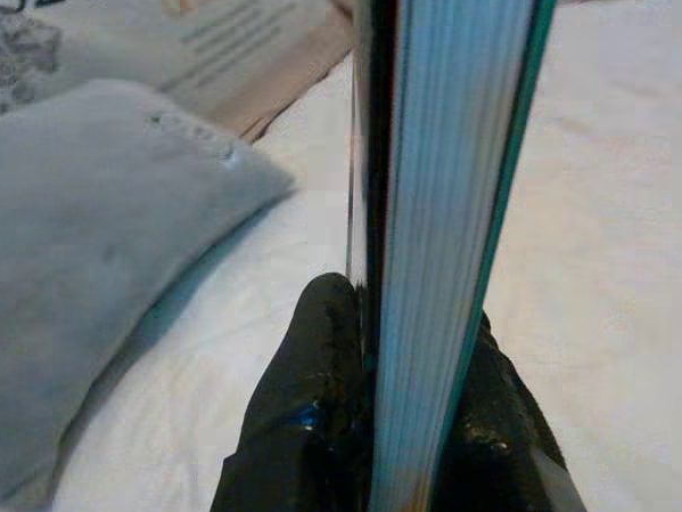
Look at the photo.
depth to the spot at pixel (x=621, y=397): 265 mm
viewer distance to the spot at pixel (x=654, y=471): 233 mm
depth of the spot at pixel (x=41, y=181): 355 mm
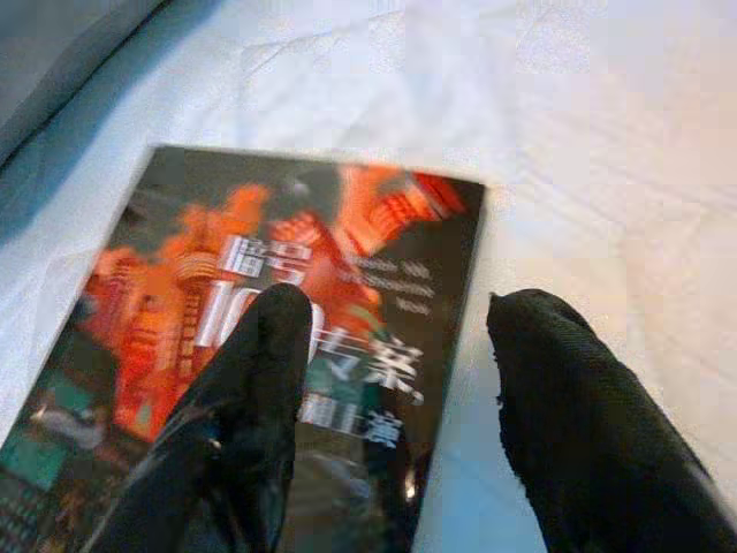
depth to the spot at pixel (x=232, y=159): 191 mm
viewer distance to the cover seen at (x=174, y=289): 173 mm
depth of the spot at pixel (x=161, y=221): 186 mm
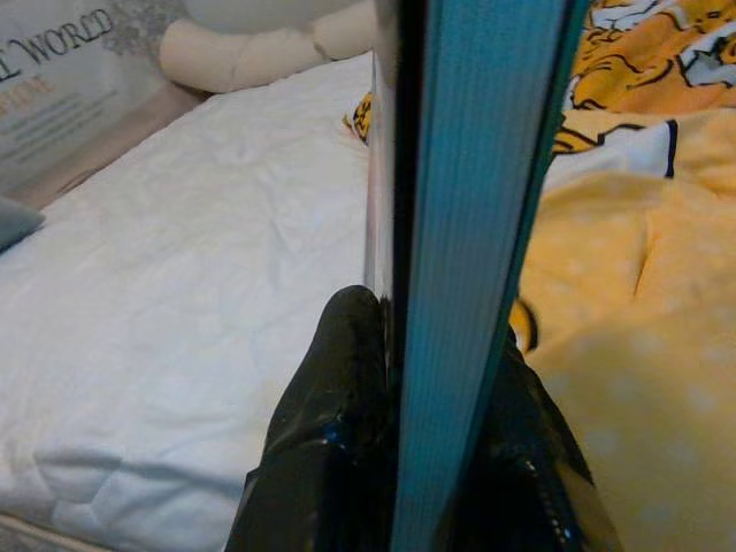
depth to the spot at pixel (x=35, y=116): 1023 mm
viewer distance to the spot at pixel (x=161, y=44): 1277 mm
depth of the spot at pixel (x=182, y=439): 324 mm
